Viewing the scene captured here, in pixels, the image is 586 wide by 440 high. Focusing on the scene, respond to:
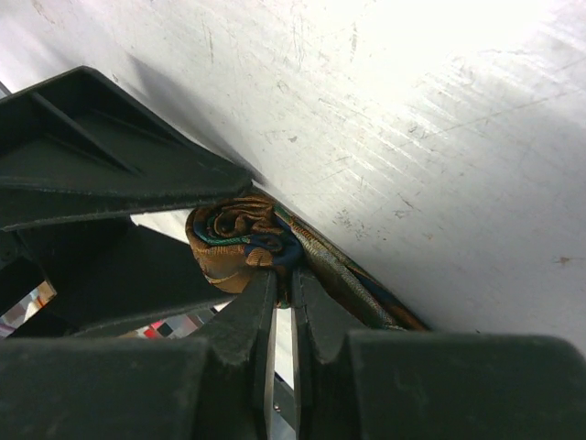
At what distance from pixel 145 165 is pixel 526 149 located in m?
0.116

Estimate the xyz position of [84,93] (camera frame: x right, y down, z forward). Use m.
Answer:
(-0.081, -0.049, 0.153)

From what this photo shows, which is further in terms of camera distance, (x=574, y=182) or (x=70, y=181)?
(x=70, y=181)

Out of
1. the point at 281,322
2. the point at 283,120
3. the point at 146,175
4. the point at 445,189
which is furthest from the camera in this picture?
the point at 281,322

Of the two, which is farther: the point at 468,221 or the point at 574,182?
the point at 468,221

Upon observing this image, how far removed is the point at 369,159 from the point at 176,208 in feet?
0.230

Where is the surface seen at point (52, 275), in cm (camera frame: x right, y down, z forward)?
(-10.7, 2.5, 17.6)

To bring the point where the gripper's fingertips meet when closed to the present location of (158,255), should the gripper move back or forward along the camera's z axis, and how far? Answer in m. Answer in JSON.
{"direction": "forward", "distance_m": 0.045}

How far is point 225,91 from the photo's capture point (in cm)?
12.4

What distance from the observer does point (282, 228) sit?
0.142 m

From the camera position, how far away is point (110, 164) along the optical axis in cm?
13.6

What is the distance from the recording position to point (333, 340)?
75 millimetres

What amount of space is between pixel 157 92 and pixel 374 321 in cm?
12.3

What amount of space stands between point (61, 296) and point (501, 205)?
0.588 feet

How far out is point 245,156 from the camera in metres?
0.141

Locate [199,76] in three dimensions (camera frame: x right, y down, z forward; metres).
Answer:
(-0.031, -0.047, 0.130)

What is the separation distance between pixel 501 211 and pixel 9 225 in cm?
13.5

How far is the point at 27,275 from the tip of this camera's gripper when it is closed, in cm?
11.8

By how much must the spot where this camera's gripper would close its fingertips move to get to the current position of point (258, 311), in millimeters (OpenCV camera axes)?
(-5, 3, -56)

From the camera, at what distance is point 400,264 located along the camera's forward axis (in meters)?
0.113

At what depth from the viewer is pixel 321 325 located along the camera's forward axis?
0.274 feet

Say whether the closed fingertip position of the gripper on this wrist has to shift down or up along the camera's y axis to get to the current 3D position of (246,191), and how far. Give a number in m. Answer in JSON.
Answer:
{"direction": "up", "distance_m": 0.028}

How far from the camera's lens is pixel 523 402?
0.100 ft

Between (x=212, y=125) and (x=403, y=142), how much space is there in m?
0.081

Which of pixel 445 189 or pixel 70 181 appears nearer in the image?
pixel 445 189

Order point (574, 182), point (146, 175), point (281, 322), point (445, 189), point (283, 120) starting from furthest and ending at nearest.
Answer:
point (281, 322) > point (146, 175) > point (283, 120) > point (445, 189) > point (574, 182)

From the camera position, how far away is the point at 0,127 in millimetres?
132
